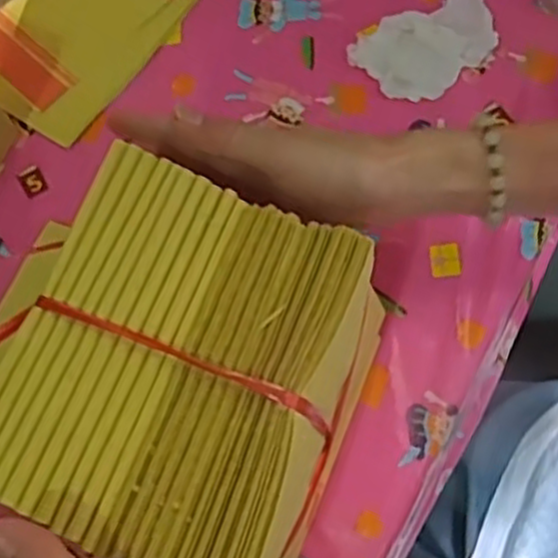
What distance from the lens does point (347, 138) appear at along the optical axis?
0.365 m

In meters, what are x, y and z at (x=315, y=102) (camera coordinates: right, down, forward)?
(0.026, -0.122, 0.513)

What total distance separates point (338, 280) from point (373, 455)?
0.138 meters

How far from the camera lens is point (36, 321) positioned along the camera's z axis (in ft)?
1.128

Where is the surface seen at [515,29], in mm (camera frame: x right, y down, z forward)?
(162, -171, 499)

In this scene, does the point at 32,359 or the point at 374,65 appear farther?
the point at 374,65

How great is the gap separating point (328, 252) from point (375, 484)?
15.3 cm

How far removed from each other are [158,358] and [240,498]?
0.225ft

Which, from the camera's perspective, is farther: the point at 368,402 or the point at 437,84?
the point at 437,84

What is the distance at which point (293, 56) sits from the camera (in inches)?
20.67

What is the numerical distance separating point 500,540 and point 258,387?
0.318 m

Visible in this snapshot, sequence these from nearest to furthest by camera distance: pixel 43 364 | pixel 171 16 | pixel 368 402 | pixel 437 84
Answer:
pixel 43 364 → pixel 368 402 → pixel 437 84 → pixel 171 16

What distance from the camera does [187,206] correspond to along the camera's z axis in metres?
0.361

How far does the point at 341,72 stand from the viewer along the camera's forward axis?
0.517m

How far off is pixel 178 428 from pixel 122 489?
32 mm

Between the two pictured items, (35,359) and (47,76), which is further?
(47,76)

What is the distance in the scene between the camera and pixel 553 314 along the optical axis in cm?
94.5

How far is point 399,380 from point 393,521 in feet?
0.249

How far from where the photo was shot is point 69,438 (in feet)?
1.081

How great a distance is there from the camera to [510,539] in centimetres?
54.6

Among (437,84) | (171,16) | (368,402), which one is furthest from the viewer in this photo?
(171,16)

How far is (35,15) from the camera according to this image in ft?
1.822

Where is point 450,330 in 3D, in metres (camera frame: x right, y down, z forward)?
(0.104, 0.031, 0.456)
